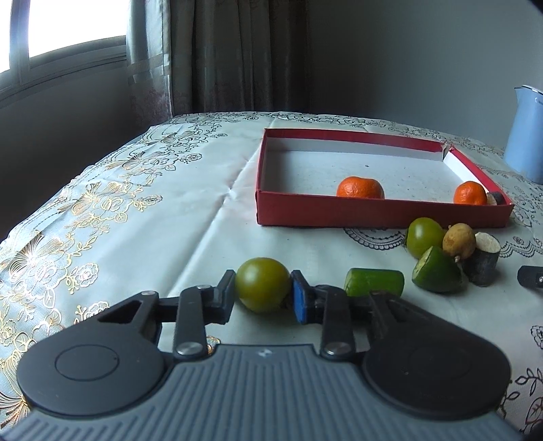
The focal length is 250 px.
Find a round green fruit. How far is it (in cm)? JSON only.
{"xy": [263, 284], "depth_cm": 12.9}
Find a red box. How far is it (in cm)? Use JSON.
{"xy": [339, 212], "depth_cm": 20.4}
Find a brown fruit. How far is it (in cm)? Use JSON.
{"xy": [459, 241], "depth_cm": 14.3}
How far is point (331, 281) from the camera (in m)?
0.169
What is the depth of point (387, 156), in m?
0.350
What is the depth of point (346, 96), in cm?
112.9
